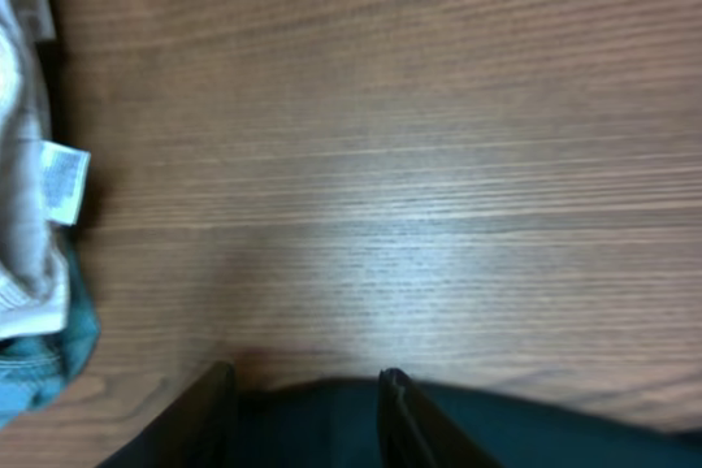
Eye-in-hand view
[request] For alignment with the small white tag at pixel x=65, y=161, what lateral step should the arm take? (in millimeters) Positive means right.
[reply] -120
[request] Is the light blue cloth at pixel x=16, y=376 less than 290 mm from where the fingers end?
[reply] yes
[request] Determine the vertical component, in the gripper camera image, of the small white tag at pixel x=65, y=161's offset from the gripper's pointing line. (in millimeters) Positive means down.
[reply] -14
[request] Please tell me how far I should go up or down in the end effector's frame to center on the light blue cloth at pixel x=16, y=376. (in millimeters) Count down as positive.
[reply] 78
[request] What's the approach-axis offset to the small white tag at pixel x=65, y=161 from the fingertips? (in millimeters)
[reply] 130
